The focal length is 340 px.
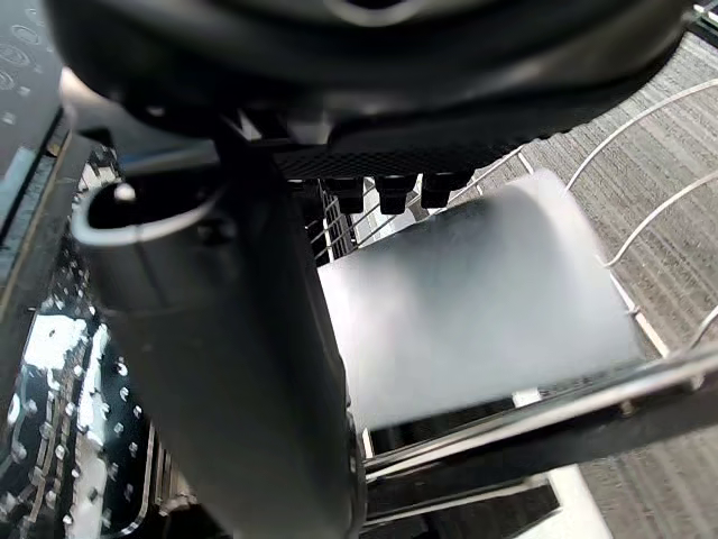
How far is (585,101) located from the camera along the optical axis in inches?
2.02

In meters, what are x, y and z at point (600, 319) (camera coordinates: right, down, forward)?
(0.075, 0.015, 0.107)

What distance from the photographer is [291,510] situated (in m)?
0.078

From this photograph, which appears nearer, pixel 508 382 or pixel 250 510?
pixel 250 510

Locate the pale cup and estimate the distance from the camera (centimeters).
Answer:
(481, 303), 11.4 centimeters

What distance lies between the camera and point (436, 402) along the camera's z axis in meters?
0.115

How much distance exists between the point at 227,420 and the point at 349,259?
3.35 inches

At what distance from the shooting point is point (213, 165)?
4.6 cm

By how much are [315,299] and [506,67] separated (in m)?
0.049

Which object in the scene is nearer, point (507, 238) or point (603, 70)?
point (603, 70)

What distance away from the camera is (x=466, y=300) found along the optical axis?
0.116 m

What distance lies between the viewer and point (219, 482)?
2.61 inches

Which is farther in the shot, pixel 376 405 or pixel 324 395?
pixel 376 405

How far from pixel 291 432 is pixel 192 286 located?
0.034 meters

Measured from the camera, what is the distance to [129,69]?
0.142 ft

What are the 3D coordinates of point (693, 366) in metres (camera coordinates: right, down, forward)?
(0.117, 0.033, 0.118)

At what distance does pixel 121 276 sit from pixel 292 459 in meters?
0.047

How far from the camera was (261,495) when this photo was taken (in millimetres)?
72
